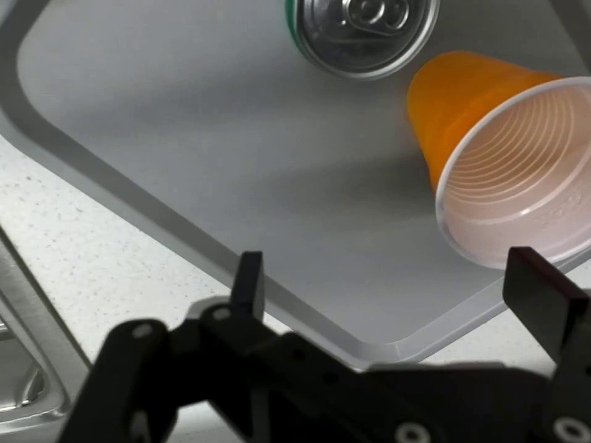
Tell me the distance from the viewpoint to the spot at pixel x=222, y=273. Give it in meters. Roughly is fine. 0.34 m.
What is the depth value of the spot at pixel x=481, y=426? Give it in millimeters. 81 mm.
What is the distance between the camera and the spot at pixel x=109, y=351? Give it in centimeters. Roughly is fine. 10 cm.
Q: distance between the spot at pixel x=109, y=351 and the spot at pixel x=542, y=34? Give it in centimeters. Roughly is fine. 29 cm.
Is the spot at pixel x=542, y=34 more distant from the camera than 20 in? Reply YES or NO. NO.
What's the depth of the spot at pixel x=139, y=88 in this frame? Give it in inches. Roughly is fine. 11 in.
